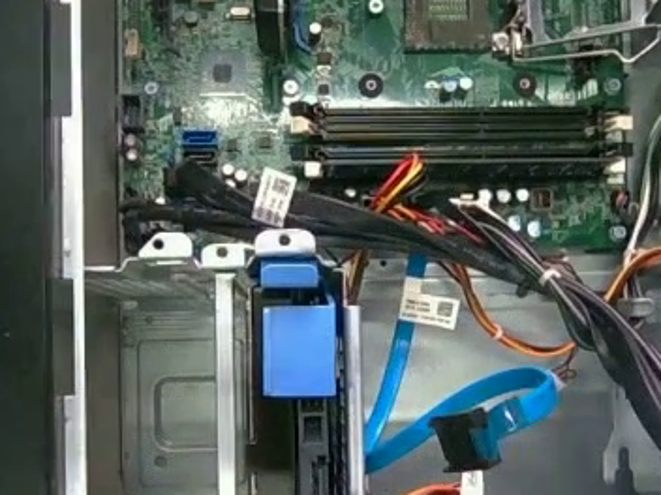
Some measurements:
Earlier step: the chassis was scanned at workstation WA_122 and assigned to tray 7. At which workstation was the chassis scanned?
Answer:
The chassis was scanned at workstation WA_122.
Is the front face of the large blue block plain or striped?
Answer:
Plain
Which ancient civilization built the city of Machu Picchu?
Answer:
The Inca civilization built Machu Picchu.
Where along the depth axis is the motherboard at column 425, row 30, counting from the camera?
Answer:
Roughly 14.6 inches
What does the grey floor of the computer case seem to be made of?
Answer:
It seems to be made of sheet metal.
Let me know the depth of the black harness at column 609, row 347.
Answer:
Roughly 11.2 inches
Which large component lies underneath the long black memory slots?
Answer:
The green circuit board
